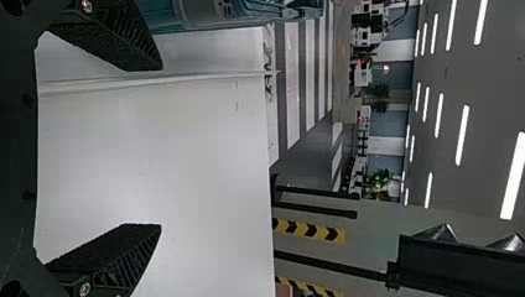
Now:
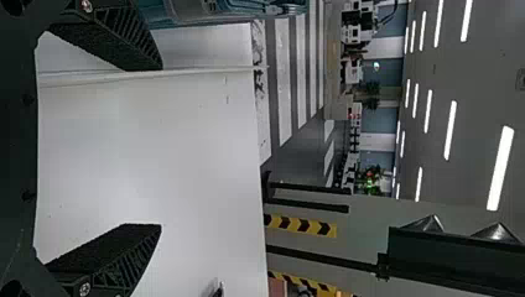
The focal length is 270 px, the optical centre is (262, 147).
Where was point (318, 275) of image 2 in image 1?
[326, 282]
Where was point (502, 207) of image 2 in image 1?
[516, 216]
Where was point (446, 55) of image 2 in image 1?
[458, 58]
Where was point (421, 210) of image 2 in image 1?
[431, 218]
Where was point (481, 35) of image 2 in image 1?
[495, 38]
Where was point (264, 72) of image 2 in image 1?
[273, 75]
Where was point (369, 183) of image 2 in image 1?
[377, 187]
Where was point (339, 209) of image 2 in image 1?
[348, 215]
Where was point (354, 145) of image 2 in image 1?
[362, 148]
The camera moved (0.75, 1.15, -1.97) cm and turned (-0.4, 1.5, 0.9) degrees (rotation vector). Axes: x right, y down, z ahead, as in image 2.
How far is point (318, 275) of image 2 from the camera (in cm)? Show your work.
Match in image 1: (326, 282)
Lens distortion: small
Corrected for the turn = (326, 282) rotated by (0.4, -1.5, -0.9) degrees = (320, 278)
Parallax in y = 278 − 275 = 3 px, too small to triangulate
Depth ≈ 259.7 cm
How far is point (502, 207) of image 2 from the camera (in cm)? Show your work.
Match in image 1: (516, 216)
Lens distortion: small
Corrected for the turn = (516, 216) rotated by (0.4, -1.5, -0.9) degrees = (504, 209)
Parallax in x = 504 − 502 = 2 px, too small to triangulate
Depth ≈ 334.6 cm
